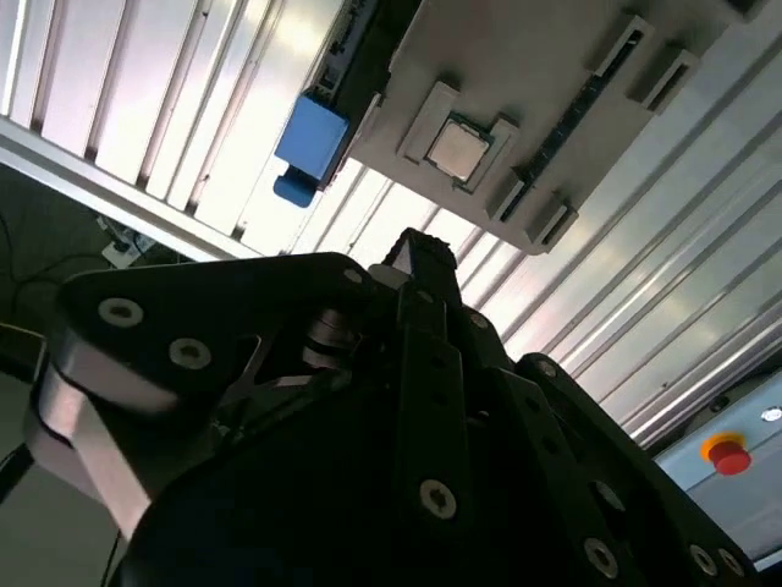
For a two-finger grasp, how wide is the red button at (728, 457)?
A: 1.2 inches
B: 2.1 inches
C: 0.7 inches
A
